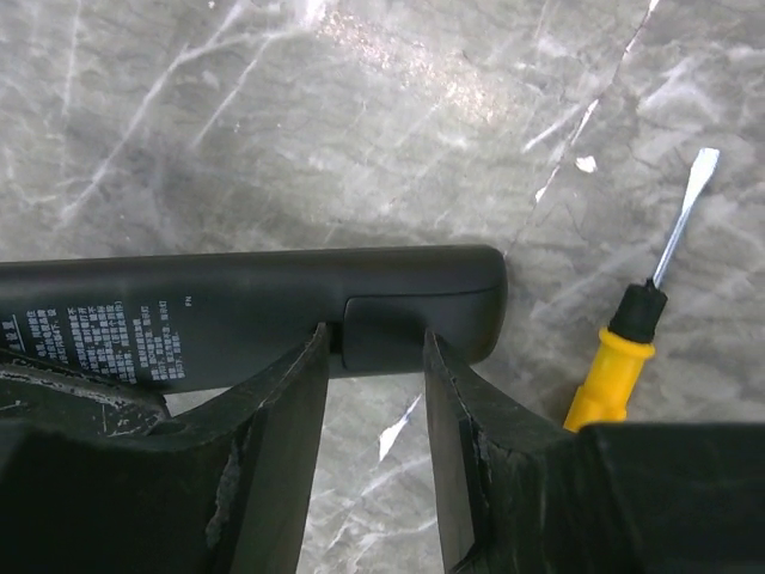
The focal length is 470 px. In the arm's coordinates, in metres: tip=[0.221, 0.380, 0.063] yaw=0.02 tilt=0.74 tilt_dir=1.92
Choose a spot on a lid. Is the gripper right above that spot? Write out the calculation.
Lid: pixel (387, 313)
Going straight down, the gripper lands at: (377, 340)
Gap right in the image ≈ 0.003 m
Gap up in the image ≈ 0.008 m
Image right, in the arm's axes = (cos(yaw), sin(yaw)) = (cos(0.02), sin(0.02)) = (1.000, 0.020)
Image up, in the arm's axes = (-sin(yaw), cos(yaw)) = (-0.020, 1.000)
Move = gap right * image right + gap up * image up = 0.003 * (1.000, 0.020) + 0.008 * (-0.020, 1.000) = (0.003, 0.008) m
New position = tip + move = (0.221, 0.380) + (0.003, 0.008) = (0.224, 0.388) m
Length of the move = sqrt(0.003^2 + 0.008^2) = 0.009 m
Lined up (within 0.02 m)? 0.009 < 0.02, so yes
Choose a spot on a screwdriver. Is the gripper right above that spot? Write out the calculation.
Screwdriver: pixel (611, 372)
Going straight down, the gripper lands at: (377, 340)
Gap right in the image ≈ 0.076 m
Gap up in the image ≈ -0.017 m
Image right, in the arm's axes = (cos(yaw), sin(yaw)) = (cos(0.02), sin(0.02)) = (1.000, 0.020)
Image up, in the arm's axes = (-sin(yaw), cos(yaw)) = (-0.020, 1.000)
Move = gap right * image right + gap up * image up = 0.076 * (1.000, 0.020) + (-0.017) * (-0.020, 1.000) = (0.076, -0.015) m
New position = tip + move = (0.221, 0.380) + (0.076, -0.015) = (0.297, 0.365) m
Length of the move = sqrt(0.076^2 + (-0.015)^2) = 0.077 m
Lined up (within 0.02 m)? 0.077 >= 0.02, so no
